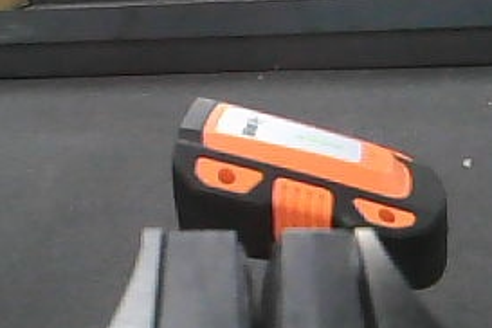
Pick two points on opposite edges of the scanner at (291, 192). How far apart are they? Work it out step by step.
True size ≈ 10.2 cm
Edge pixels: (171, 164), (448, 229)
Apparent size = √((448 − 171)² + (229 − 164)²) = 285 px
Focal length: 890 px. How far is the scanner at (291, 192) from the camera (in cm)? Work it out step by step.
Distance = focal length × true size ÷ apparent size = 890 × 10.2 ÷ 285 = 31.9 cm
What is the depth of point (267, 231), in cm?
31.8
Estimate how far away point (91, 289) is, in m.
0.559
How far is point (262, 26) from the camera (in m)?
0.886
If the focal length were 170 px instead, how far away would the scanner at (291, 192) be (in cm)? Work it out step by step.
Distance = focal length × true size ÷ apparent size = 170 × 10.2 ÷ 285 = 6.1 cm
